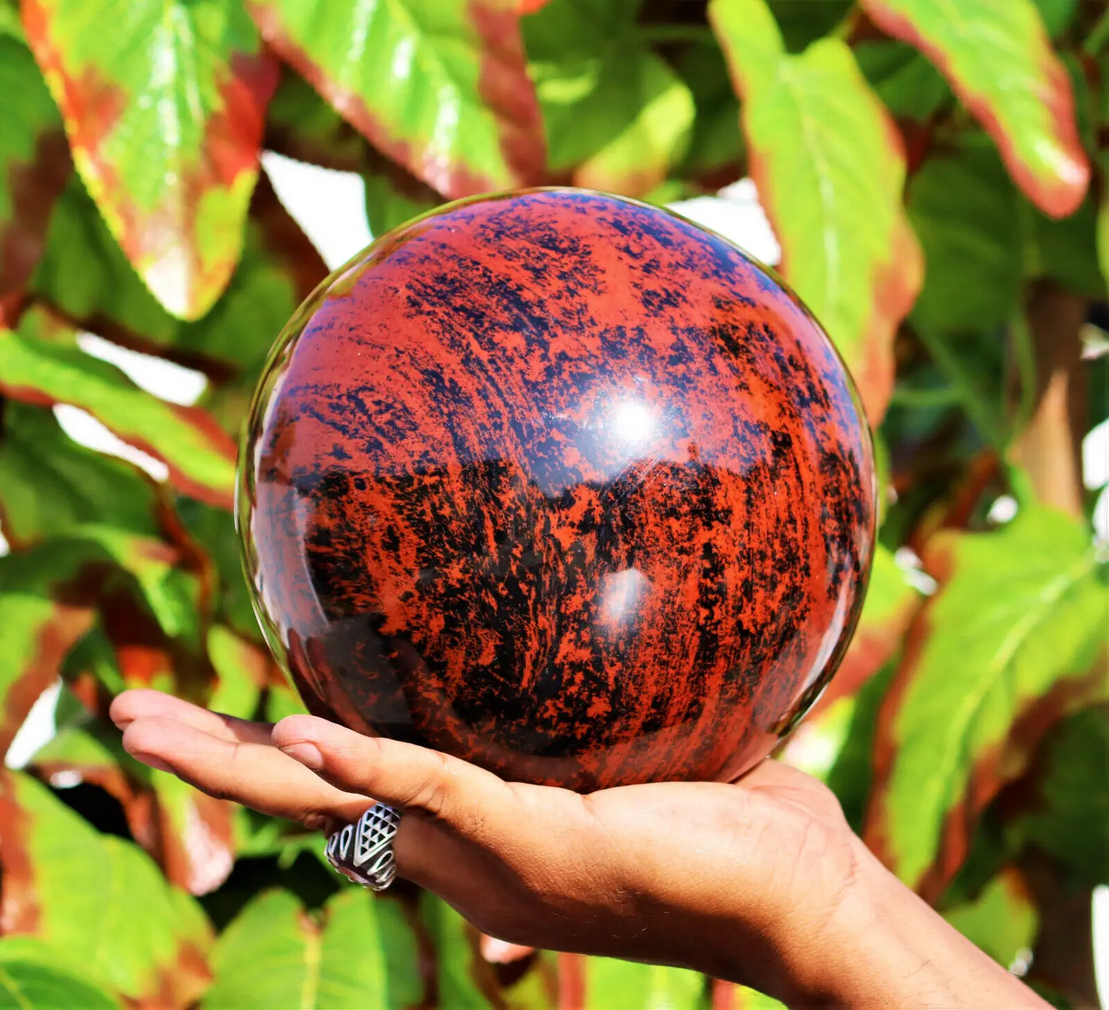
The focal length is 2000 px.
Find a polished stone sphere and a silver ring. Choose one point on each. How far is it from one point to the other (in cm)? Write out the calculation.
Polished stone sphere: at (560, 496), depth ~ 47.5 cm
Silver ring: at (367, 847), depth ~ 50.5 cm
Gap in the image plane ~ 10.1 cm
Depth gap = 50.5 - 47.5 = 3.0 cm
Distance = sqrt(gap in the image plane**2 + depth gap**2) = sqrt(10.1**2 + 3.0**2) = 10.5 cm
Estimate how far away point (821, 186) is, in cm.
73.3
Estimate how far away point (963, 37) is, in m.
0.753
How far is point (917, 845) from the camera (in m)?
0.749
